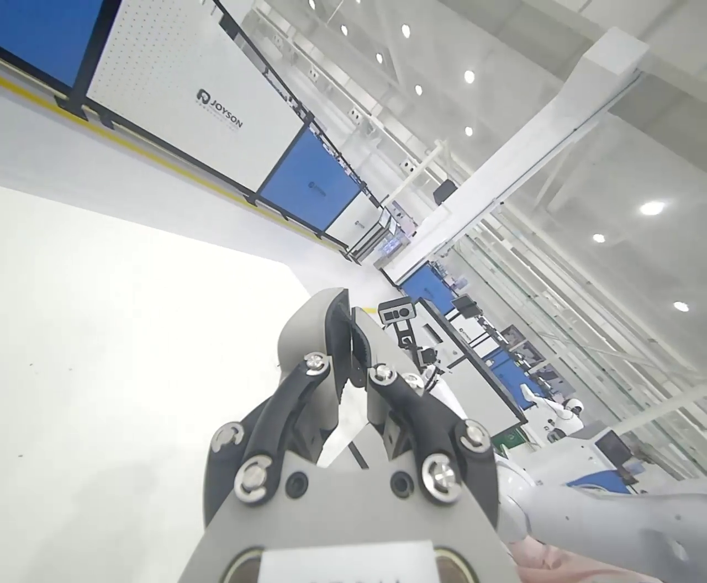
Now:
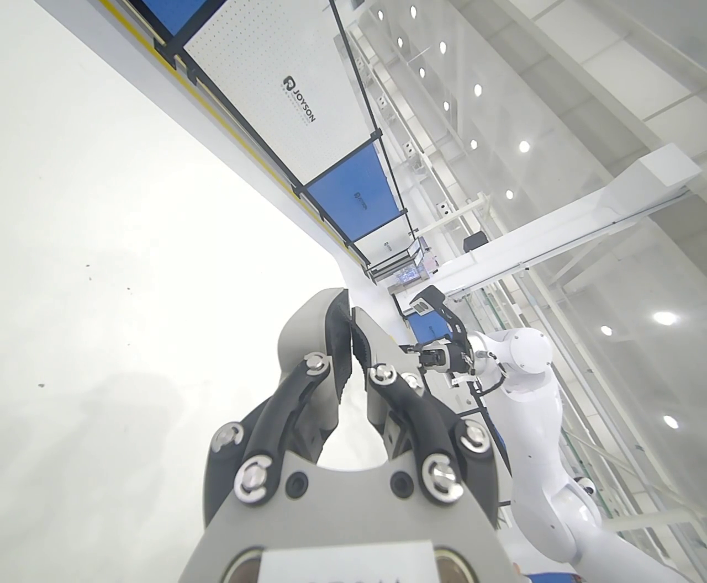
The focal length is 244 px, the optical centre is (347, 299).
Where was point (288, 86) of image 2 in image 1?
[203, 99]
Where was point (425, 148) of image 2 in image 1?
[371, 109]
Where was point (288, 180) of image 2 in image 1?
[239, 192]
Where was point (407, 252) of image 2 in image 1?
[380, 224]
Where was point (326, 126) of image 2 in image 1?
[255, 126]
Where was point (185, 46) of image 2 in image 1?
[88, 94]
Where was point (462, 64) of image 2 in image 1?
[382, 8]
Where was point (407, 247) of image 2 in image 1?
[378, 219]
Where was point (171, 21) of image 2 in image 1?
[65, 74]
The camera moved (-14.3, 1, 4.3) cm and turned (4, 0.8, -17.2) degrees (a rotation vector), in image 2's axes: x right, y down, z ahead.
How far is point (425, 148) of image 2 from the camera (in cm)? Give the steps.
In image 1: (371, 109)
Lens distortion: small
With the camera's turn undone = (371, 109) rotated by (-4, -0.8, 17.2) degrees = (416, 149)
Disparity in x = 416 - 425 = -9 px, too small to triangulate
Estimated depth ≈ 501.9 cm
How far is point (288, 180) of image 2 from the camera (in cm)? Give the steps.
In image 1: (239, 192)
Lens distortion: small
With the camera's turn undone = (239, 192) rotated by (-4, -0.8, 17.2) degrees = (272, 184)
Disparity in x = 272 - 288 = -16 px
Pixels from centre = 272 - 347 = -75 px
Depth = (focal length · move right - pixels from centre · move ahead) / disparity = (244 · (-14.3) - (-75) · 4.3) / (-16) = (-3489.2 - (-322.5)) / (-16) = -3166.7 / (-16) = 197.9 cm
